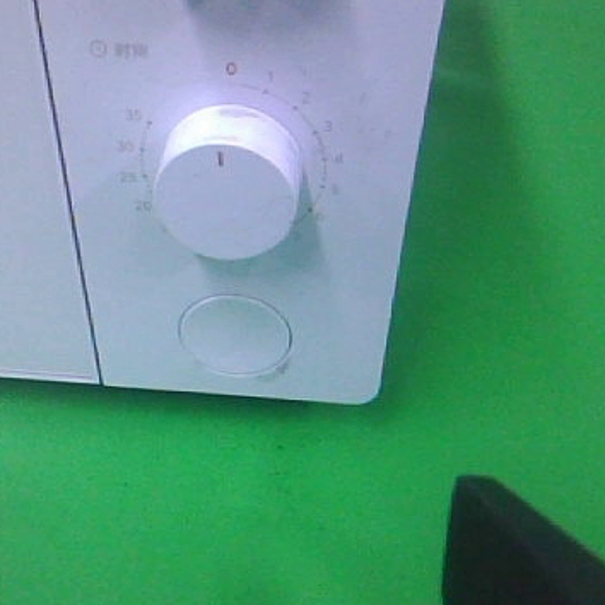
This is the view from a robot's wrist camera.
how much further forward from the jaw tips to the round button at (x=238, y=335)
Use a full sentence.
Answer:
The remaining forward travel before the fingers are even with the round button at (x=238, y=335) is 14.2 centimeters.
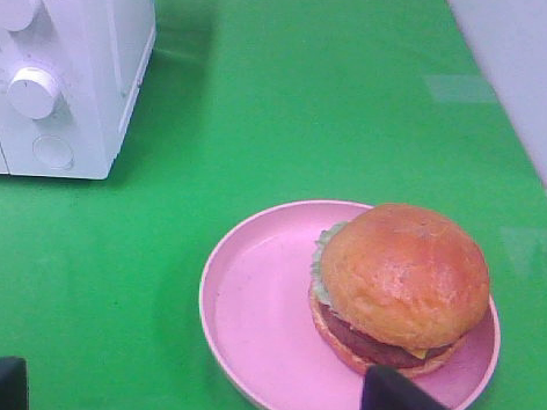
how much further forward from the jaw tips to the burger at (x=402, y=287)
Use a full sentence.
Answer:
The remaining forward travel before the fingers are even with the burger at (x=402, y=287) is 20.8 centimeters.
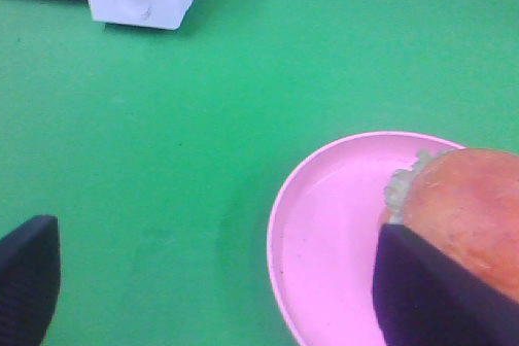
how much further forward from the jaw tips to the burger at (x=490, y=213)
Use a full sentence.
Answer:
The remaining forward travel before the fingers are even with the burger at (x=490, y=213) is 14.3 centimeters.
